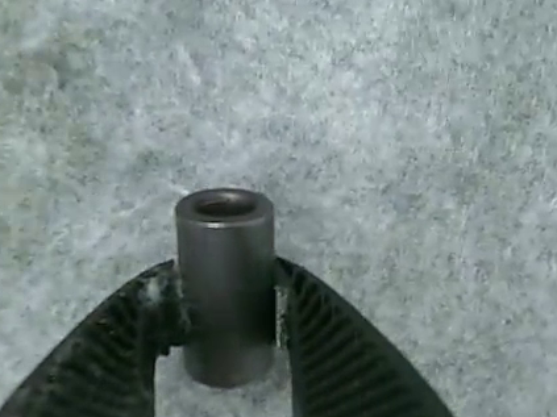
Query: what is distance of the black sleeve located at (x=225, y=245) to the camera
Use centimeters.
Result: About 10.7 cm
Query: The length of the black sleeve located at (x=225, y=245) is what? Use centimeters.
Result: About 3.9 cm
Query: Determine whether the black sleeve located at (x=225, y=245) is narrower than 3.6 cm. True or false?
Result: True
